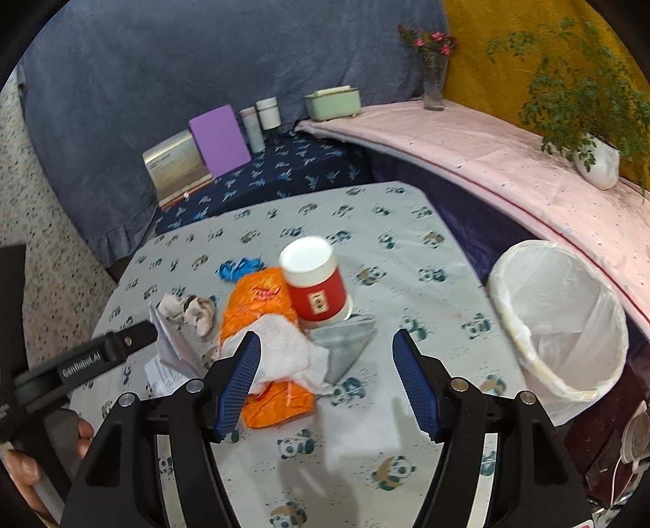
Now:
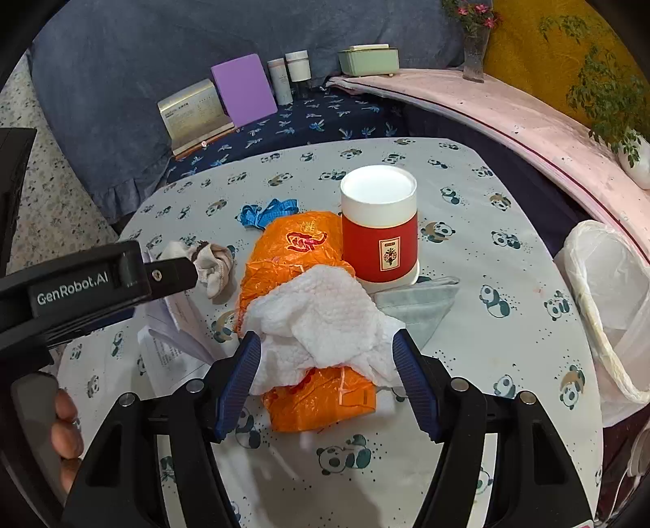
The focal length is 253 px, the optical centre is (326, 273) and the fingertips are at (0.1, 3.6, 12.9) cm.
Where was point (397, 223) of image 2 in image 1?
[320, 281]
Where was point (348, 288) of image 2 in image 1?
[286, 328]
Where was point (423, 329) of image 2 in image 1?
[345, 354]
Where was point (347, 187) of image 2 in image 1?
[285, 259]
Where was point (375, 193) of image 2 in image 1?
[301, 263]
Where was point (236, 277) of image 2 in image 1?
[218, 321]
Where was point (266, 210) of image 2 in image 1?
[238, 267]
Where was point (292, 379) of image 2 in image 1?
[256, 390]
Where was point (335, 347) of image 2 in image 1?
[280, 368]
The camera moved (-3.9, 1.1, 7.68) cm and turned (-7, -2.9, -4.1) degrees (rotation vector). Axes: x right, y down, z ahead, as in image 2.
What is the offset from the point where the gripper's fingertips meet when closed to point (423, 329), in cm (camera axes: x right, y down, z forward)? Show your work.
In image 1: (345, 354)
Lens distortion: too large to triangulate
Estimated depth ≈ 15.7 cm
Right of the camera ≈ 6.5 cm
Down from the camera ≈ 3.7 cm
Offset = (right, down, depth) − fingertips = (6.5, 3.7, 15.7) − (0.1, 3.6, 12.9) = (6.4, 0.1, 2.8) cm
Between the fingers? no
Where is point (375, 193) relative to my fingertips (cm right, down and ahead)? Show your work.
In image 1: (301, 263)
Lens distortion: small
With the camera's turn undone = (301, 263) rotated by (7, 2.9, 4.1) degrees = (316, 231)
Disparity in x = 316 − 375 = -59 px
Pixels from centre = 316 − 326 = -10 px
Depth = (focal length × move right − pixels from centre × move ahead) ÷ disparity = (253 × (-3.9) − (-10) × 7.68) ÷ (-59) = (-986.7 − (-76.8)) ÷ (-59) = -909.9 ÷ (-59) = 15.4 cm
Right of the camera ≈ 3.1 cm
Down from the camera ≈ -5.1 cm
Offset = (right, down, depth) − fingertips = (3.1, -5.1, 15.4) − (0.1, 3.6, 12.9) = (3.0, -8.7, 2.5) cm
Between the fingers? no
